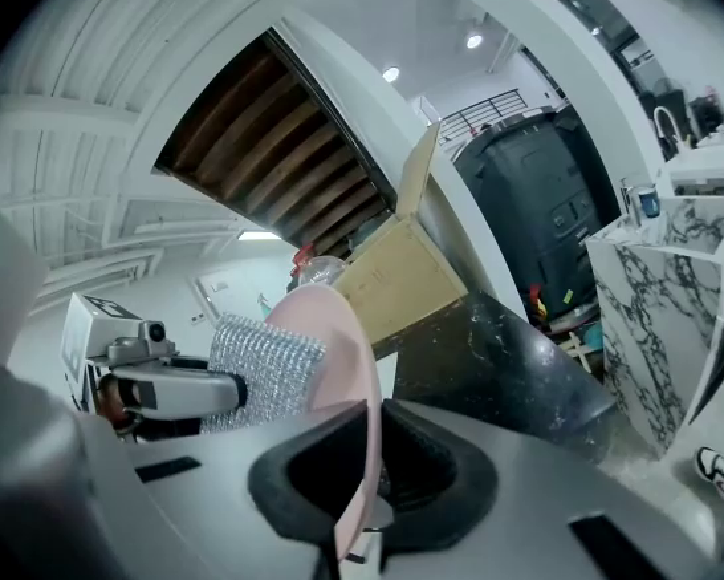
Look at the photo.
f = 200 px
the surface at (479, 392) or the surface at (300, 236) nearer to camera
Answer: the surface at (479, 392)
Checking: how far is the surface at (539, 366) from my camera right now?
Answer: 0.197 m
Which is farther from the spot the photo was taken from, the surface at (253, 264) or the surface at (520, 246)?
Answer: the surface at (253, 264)
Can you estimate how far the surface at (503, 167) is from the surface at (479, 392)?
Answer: 0.902 m
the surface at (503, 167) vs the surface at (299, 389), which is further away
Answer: the surface at (503, 167)
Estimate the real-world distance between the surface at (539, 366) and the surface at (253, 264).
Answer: 4.044 m
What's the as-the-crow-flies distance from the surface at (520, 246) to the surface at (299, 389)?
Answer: 1.013 m
